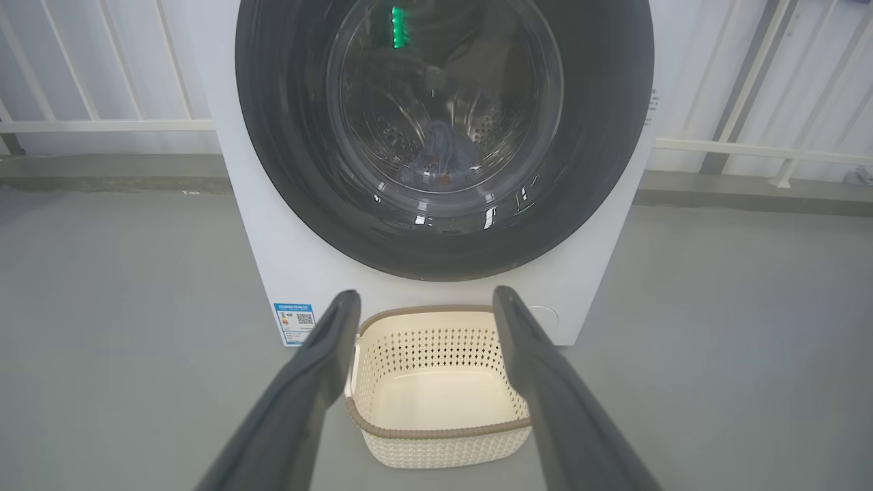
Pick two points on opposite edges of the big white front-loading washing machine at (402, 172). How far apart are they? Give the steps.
Real size ~ 56.3 cm
Edge pixels: (229, 172), (641, 172)
Apparent size = 641 - 229 = 412 px
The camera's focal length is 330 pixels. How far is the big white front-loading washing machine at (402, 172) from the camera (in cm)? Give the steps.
Depth = focal length * real size / apparent size = 330 * 56.3 / 412 = 45.1 cm
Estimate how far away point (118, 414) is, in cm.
50.3
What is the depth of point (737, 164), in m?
1.286
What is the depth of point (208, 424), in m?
0.504
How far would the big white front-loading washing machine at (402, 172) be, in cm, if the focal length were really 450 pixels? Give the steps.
Depth = focal length * real size / apparent size = 450 * 56.3 / 412 = 61.5 cm
